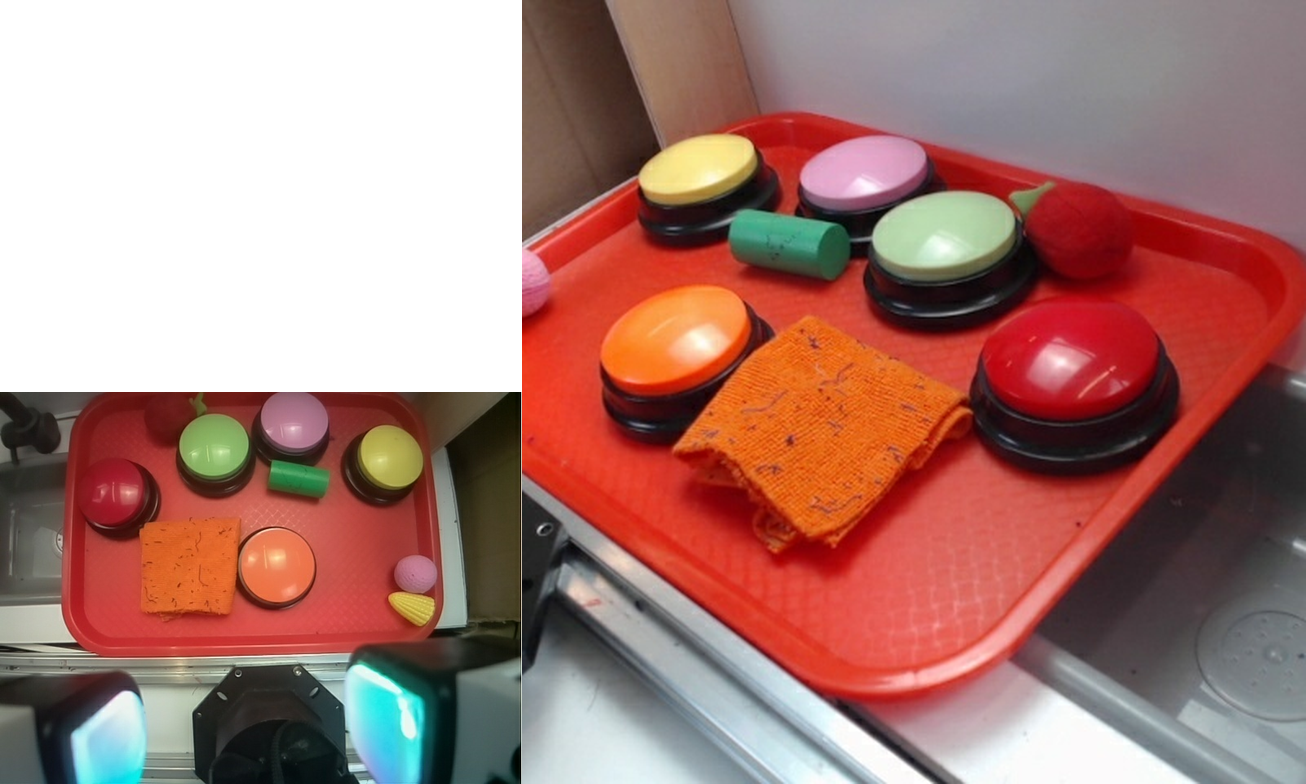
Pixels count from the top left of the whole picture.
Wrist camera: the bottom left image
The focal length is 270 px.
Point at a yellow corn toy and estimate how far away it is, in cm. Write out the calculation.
Position in the image: (411, 608)
Edges: (406, 619), (414, 594)
Span in the image = sqrt((414 - 406)^2 + (619 - 594)^2) = 26 px
Physical span ≈ 2.8 cm
Depth = focal length * physical span / span in the image = 270 * 2.8 / 26 = 29.1 cm
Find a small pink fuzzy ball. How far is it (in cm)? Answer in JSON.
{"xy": [416, 574], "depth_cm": 26.5}
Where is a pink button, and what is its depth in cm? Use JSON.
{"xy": [295, 420], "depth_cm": 26.4}
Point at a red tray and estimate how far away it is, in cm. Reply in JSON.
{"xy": [343, 620], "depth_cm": 29.3}
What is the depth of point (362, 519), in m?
0.297
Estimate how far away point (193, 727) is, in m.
0.272
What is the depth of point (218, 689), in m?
0.276
